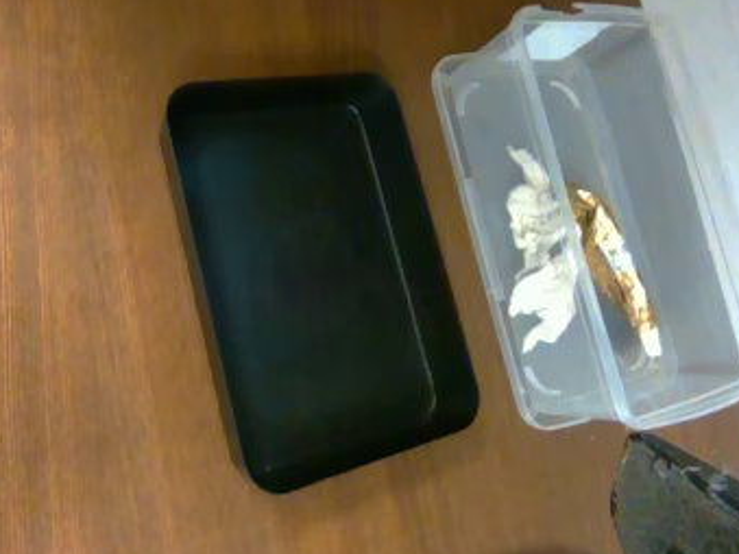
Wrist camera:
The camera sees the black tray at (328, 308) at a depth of 51 cm.
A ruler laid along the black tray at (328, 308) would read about 28 cm.
